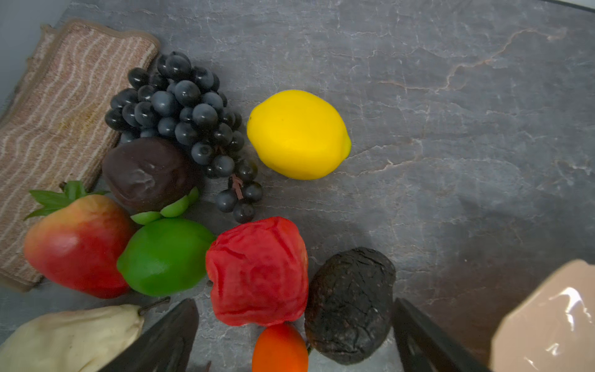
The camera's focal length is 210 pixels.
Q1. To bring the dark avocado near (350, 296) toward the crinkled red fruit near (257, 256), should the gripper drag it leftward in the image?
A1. yes

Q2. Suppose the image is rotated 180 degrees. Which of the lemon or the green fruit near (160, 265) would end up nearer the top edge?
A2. the green fruit

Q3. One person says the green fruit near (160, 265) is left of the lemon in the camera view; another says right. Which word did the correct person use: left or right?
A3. left

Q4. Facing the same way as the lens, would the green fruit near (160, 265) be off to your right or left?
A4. left

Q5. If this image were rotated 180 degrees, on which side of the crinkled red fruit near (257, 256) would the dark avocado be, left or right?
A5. left

